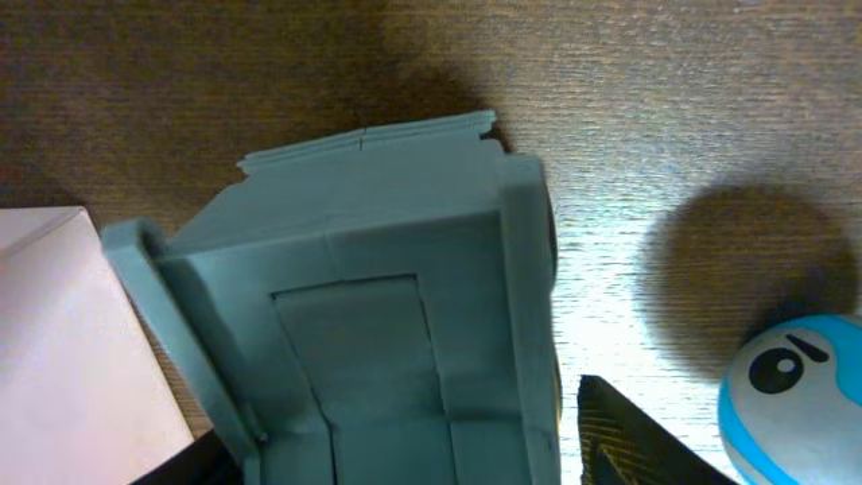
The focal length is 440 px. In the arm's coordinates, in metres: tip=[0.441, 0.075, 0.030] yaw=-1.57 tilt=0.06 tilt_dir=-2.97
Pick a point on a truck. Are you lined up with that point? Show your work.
Truck: pixel (391, 457)
Going straight down, the gripper lands at: (426, 299)
Gap right in the image ≈ -0.006 m
Gap up in the image ≈ 0.010 m (measured in the arm's xy plane; from this camera angle, the point appears below the landing spot)
Image right, in the arm's axes = (cos(yaw), sin(yaw)) = (cos(-1.57), sin(-1.57)) = (0.001, -1.000)
Image up, in the arm's axes = (-sin(yaw), cos(yaw)) = (1.000, 0.001)
Move = gap right × image right + gap up × image up = -0.006 × (0.001, -1.000) + 0.010 × (1.000, 0.001) = (0.010, 0.006) m
Goal = tip + move = (0.441, 0.075) + (0.010, 0.006) = (0.451, 0.081) m
Distance to move = √(0.010² + 0.006²) = 0.012 m
Lined up (within 0.02 m)? 0.012 < 0.02, so yes
